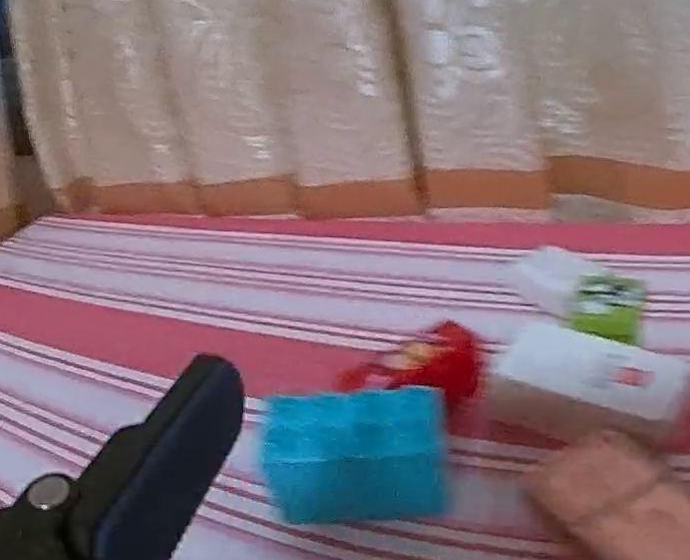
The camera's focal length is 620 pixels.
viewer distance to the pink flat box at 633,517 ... 17.0 cm.
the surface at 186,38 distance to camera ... 43.0 cm.
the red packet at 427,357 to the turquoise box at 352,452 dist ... 6.3 cm.
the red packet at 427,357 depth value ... 24.5 cm.
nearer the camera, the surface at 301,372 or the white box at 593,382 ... The white box at 593,382.
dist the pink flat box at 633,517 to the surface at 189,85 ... 41.7 cm.
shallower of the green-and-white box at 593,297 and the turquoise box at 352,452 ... The turquoise box.
